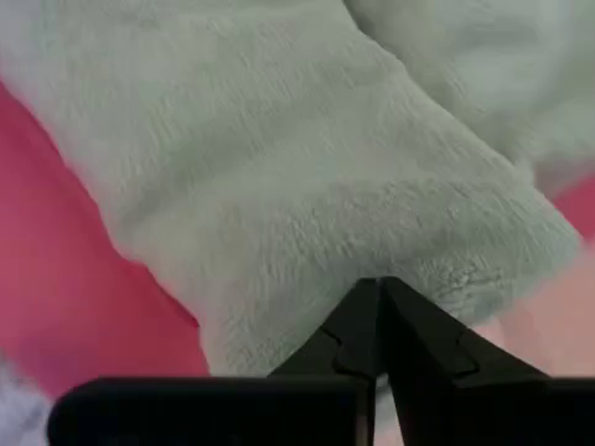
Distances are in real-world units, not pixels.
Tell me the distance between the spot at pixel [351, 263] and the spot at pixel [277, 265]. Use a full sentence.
distance from the spot at pixel [351, 263] to the spot at pixel [277, 265] is roughly 2.0 cm

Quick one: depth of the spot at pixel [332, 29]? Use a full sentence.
Measured from the camera, the spot at pixel [332, 29] is 11.6 cm away.

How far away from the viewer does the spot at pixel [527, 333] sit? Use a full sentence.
The camera sees the spot at pixel [527, 333] at a depth of 18.1 cm.

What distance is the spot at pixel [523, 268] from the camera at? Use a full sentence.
The spot at pixel [523, 268] has a depth from the camera of 10.5 cm.

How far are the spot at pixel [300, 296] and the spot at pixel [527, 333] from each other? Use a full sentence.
The estimated distance from the spot at pixel [527, 333] to the spot at pixel [300, 296] is 13.5 cm.

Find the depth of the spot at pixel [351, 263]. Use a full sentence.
The camera is separated from the spot at pixel [351, 263] by 10.7 cm.

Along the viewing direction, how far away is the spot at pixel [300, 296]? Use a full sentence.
In camera coordinates, the spot at pixel [300, 296] has a depth of 10.9 cm.

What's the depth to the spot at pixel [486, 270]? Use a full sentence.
The distance from the camera to the spot at pixel [486, 270] is 10.5 cm.

